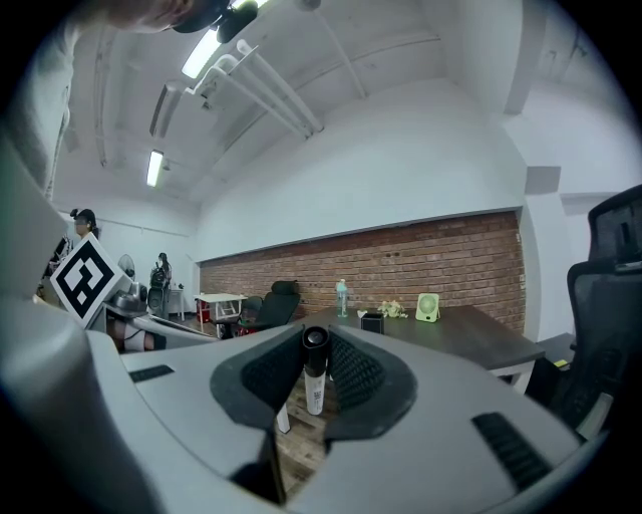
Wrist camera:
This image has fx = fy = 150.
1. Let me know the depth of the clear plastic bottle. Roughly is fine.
Roughly 109 cm.
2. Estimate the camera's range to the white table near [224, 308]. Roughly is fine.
Roughly 188 cm.
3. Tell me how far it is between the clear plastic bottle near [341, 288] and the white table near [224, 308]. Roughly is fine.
Roughly 179 cm.
